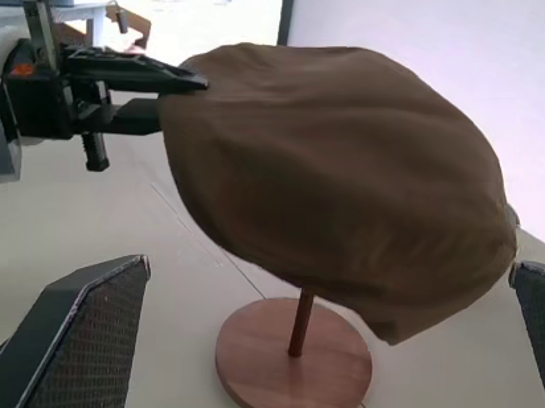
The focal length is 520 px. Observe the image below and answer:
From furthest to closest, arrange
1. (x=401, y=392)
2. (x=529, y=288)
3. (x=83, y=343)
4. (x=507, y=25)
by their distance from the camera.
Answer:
1. (x=507, y=25)
2. (x=401, y=392)
3. (x=529, y=288)
4. (x=83, y=343)

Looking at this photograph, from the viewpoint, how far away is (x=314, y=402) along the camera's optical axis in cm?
42.1

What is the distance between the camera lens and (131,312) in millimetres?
92

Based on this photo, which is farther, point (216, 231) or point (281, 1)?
point (281, 1)

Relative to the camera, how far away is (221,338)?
46.5 centimetres

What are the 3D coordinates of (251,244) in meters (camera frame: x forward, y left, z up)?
(0.285, 0.011, -0.023)

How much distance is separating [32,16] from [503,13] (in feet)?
2.451

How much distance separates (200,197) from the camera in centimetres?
28.4

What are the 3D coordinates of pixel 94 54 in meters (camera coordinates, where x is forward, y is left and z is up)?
(0.303, 0.102, 0.086)

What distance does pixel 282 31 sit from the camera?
115.3 centimetres

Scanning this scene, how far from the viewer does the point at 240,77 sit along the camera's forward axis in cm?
33.7

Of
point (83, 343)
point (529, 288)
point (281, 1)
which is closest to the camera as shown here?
point (83, 343)

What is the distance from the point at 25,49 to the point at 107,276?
0.266 metres

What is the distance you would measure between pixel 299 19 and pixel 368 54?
2.602ft

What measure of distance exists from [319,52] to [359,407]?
0.288 meters

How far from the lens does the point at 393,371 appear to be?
0.472 meters

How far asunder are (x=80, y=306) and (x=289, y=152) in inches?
8.51

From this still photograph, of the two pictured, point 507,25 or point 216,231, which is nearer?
point 216,231

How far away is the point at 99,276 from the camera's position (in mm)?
81

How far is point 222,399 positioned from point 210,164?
0.754 feet

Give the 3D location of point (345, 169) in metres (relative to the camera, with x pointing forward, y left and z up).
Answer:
(0.282, -0.039, 0.018)

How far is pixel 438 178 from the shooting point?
29.3 cm

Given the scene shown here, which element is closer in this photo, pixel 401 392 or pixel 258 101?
pixel 258 101
